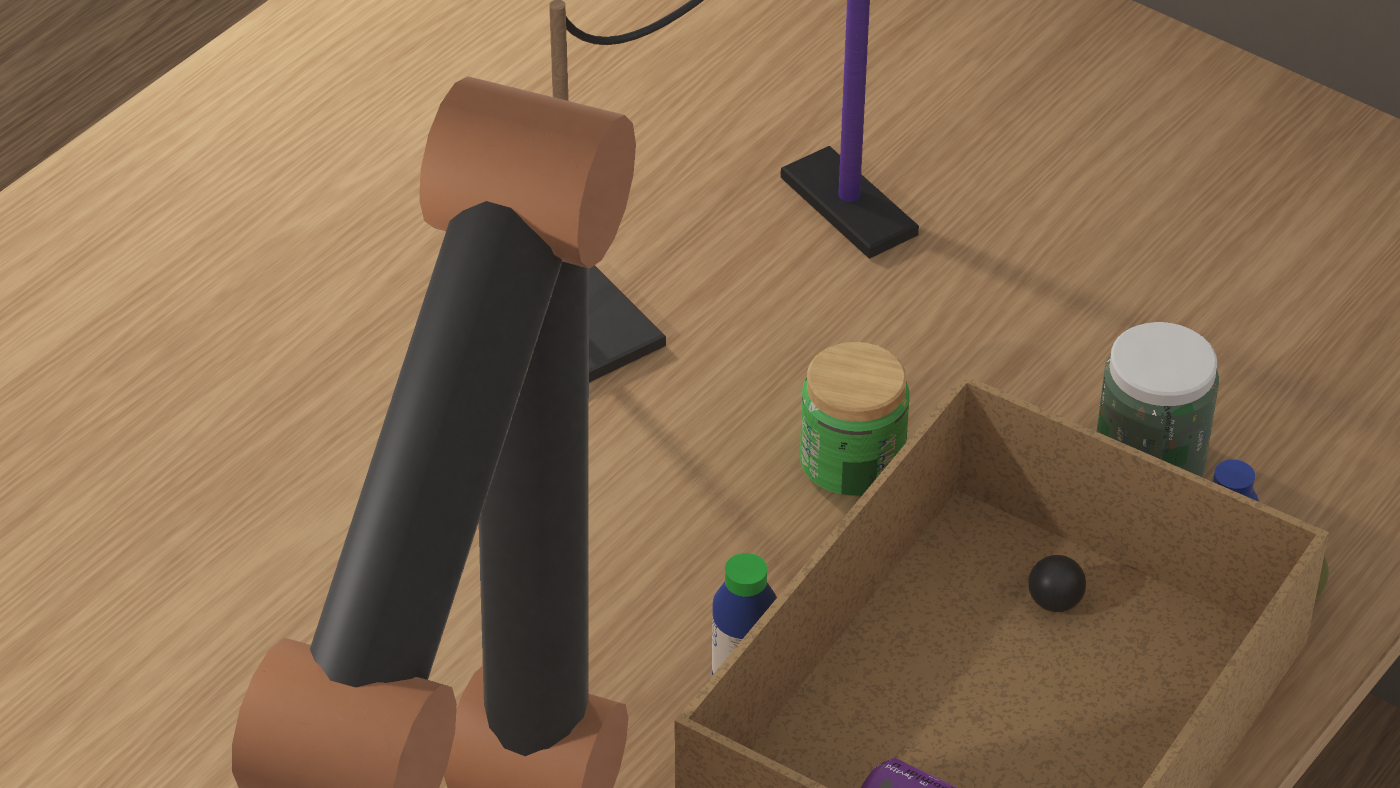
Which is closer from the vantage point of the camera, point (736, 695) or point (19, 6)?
point (736, 695)

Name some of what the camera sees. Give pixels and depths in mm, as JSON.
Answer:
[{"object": "ball", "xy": [1057, 583], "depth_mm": 2421}]

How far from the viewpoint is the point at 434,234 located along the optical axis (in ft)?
9.032

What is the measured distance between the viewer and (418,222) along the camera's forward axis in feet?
9.067

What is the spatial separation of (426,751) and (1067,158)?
1.206 meters

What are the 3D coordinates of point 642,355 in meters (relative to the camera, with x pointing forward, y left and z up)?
(2.644, 0.046, 0.031)

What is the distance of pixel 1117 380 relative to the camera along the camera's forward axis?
2.477 metres

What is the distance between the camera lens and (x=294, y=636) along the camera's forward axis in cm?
243.4

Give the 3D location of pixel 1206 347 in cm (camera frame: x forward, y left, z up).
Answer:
(249.1, -38.5, 3.5)

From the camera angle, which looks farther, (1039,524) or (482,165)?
(1039,524)

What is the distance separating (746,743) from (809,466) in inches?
10.87

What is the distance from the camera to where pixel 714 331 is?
2670 mm

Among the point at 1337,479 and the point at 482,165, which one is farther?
the point at 1337,479

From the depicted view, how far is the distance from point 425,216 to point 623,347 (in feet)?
2.663

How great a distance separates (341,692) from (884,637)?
0.743 meters

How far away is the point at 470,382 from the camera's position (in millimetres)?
1791

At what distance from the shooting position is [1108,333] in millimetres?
2670

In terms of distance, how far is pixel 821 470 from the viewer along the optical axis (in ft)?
8.283
